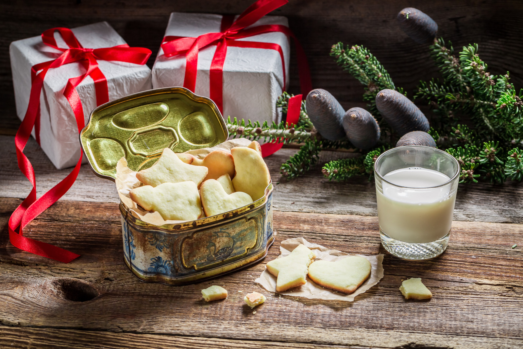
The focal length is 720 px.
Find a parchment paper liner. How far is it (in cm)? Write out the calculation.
Position in the image: (133, 182)
Endpoints: (122, 201), (244, 138)
Size in pixels = √((244 − 122)² + (201 − 138)²) = 137 px
Actual size ≈ 13.1 cm
Depth = focal length × actual size / size in pixels = 720 × 13.1 / 137 = 68.8 cm
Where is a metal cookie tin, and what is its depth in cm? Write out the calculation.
Position in the image: (141, 151)
Endpoints: (125, 96), (221, 274)
Size in pixels = √((221 − 125)² + (274 − 96)²) = 202 px
Actual size ≈ 19.2 cm
Depth = focal length × actual size / size in pixels = 720 × 19.2 / 202 = 68.4 cm
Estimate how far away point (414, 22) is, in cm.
79.2
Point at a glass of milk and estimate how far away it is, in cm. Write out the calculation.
Position in the image: (415, 200)
Endpoints: (413, 258), (417, 145)
Size in pixels = √((417 − 413)² + (258 − 145)²) = 113 px
Actual size ≈ 10.4 cm
Depth = focal length × actual size / size in pixels = 720 × 10.4 / 113 = 66.3 cm
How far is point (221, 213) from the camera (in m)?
0.639
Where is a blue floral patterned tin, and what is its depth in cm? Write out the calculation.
Position in the image: (198, 244)
Endpoints: (124, 257), (271, 231)
Size in pixels = √((271 − 124)² + (257 − 231)²) = 149 px
Actual size ≈ 13.5 cm
Depth = focal length × actual size / size in pixels = 720 × 13.5 / 149 = 65.2 cm
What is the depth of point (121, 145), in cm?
74.1
